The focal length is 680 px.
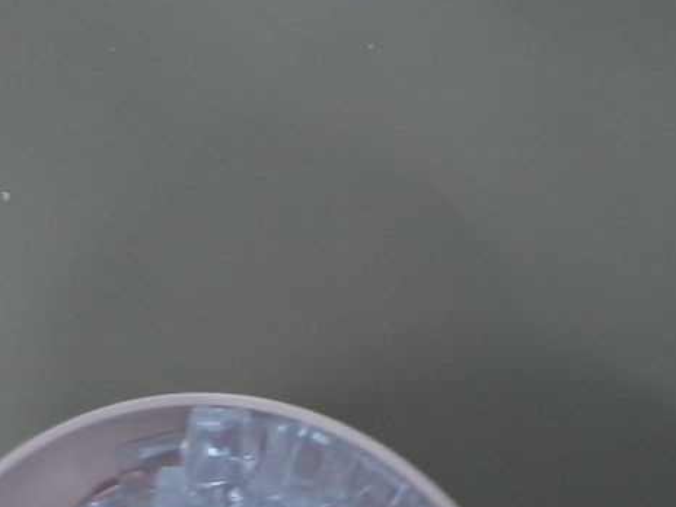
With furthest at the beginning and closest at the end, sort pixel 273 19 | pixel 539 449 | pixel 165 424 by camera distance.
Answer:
1. pixel 273 19
2. pixel 539 449
3. pixel 165 424

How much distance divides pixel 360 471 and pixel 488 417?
0.276 feet

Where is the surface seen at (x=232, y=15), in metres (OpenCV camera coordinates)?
(-0.048, -0.109, 0.311)

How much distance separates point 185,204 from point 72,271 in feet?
0.19

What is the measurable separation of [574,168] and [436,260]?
7.4 centimetres

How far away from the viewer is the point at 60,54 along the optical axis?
1.022 ft

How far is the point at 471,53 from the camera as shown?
30.5cm

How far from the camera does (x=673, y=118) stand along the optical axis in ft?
0.98

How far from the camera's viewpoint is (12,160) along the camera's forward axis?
0.31m

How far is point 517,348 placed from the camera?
0.29 meters

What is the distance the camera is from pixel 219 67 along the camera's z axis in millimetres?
309

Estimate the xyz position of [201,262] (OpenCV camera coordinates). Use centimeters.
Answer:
(-6.0, 0.4, 30.1)

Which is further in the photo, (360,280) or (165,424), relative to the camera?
(360,280)

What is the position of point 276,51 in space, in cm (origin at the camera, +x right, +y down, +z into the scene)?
(-2.8, -9.2, 30.8)

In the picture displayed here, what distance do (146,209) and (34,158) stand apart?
0.186 ft

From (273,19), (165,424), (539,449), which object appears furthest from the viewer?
(273,19)

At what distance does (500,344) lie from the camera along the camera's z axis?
0.29 m

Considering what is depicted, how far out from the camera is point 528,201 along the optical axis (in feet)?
0.98

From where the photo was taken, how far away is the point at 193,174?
11.99 inches

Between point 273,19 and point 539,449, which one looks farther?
point 273,19

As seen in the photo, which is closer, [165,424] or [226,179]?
[165,424]

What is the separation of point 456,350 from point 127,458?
0.14m

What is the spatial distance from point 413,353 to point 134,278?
0.13 metres
